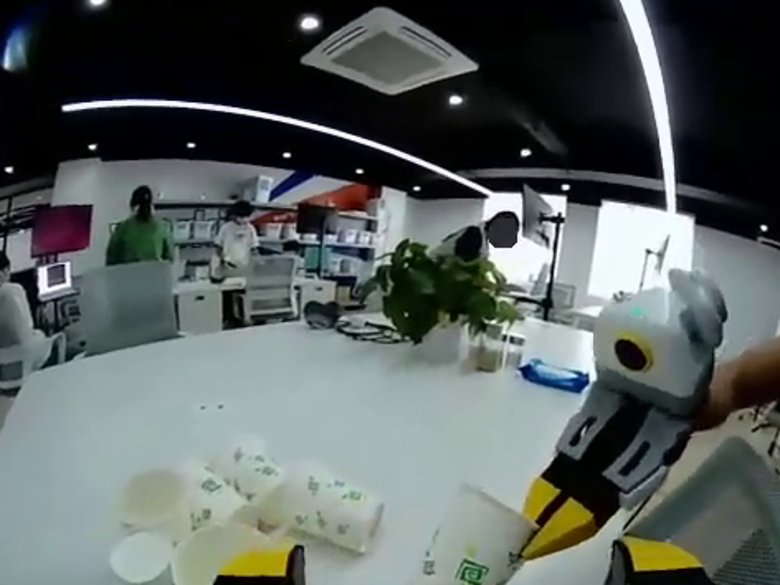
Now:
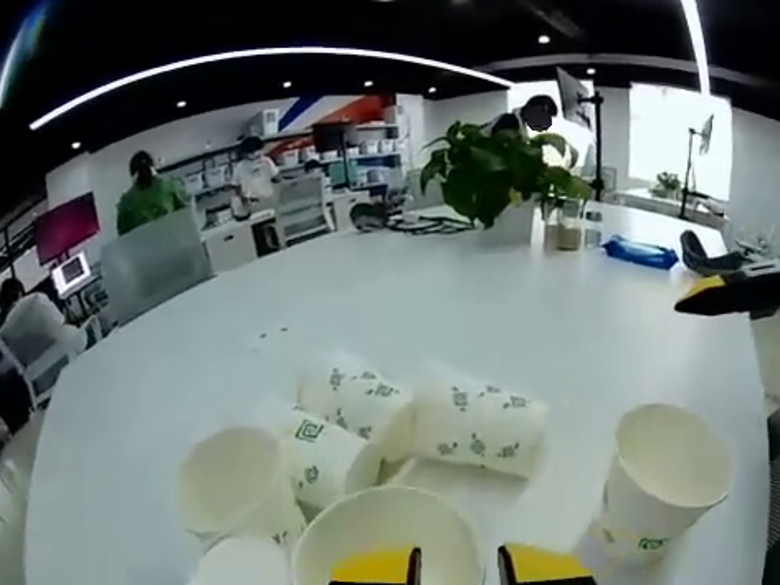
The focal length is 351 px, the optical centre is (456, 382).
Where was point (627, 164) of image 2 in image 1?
[587, 281]
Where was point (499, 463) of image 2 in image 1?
[338, 538]
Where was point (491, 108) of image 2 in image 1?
[467, 215]
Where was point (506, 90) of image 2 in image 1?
[484, 198]
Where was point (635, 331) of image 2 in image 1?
[512, 450]
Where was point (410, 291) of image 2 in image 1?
[330, 394]
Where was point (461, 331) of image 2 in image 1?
[357, 436]
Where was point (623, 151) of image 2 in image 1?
[586, 268]
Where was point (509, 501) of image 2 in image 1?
[344, 568]
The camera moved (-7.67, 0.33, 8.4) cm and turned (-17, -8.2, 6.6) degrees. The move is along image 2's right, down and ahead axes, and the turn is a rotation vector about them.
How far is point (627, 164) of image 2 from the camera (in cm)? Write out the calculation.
Match in image 1: (587, 281)
Lens distortion: too large to triangulate
Estimated depth ≈ 409.5 cm
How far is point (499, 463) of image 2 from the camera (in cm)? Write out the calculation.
Match in image 1: (338, 538)
Lens distortion: too large to triangulate
Estimated depth ≈ 21.8 cm
